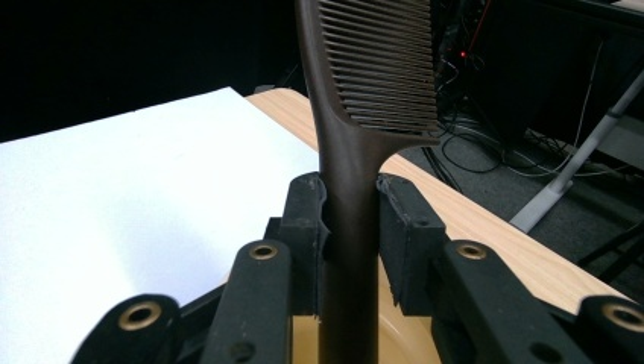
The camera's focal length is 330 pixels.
What's the distance to the comb at x=357, y=114 from the camera position, in inches? Answer in a sentence. The comb at x=357, y=114 sits about 3.5 inches away.
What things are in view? A dark brown comb, a black gripper, a wooden table, a white sheet or board, something yellow under the gripper, and some cables and a metal leg in the background.
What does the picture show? A black gripper is holding a dark comb upright by its handle above a table.
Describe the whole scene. A black two-fingered gripper grips the handle of a dark brown comb, with the teeth pointing to the right. Below it are a light wooden table with a large white surface on the left and something yellow under the gripper. The background is dark, with cables, a small red light and a grey metal leg on the right.
What depth would a depth sensor at the camera report for point x=600, y=21, in inches? Answer in a sentence. It's about 26.1 inches away.
In the actual world, point x=216, y=203 is how far from the comb at x=357, y=114, in inches? Tell me briefly. Close to 8.4 inches.
How far is it from point x=559, y=138 over to point x=183, y=264, in inches? Tell me briefly. Close to 73.3 inches.
